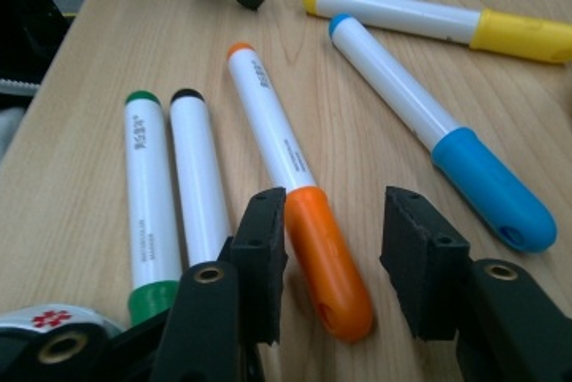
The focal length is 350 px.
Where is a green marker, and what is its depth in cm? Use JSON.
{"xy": [148, 191], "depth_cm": 11.6}
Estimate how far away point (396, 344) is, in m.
0.102
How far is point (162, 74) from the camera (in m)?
0.170
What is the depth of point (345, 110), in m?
0.152
